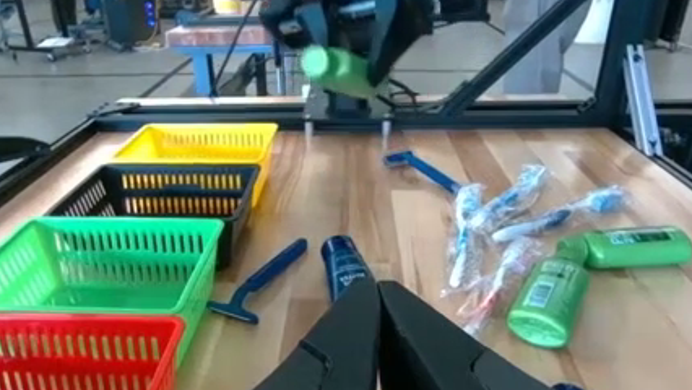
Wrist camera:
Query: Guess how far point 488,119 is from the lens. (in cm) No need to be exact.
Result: approximately 75 centimeters
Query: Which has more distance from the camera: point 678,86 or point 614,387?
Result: point 678,86
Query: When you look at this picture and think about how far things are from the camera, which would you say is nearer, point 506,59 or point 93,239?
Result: point 93,239
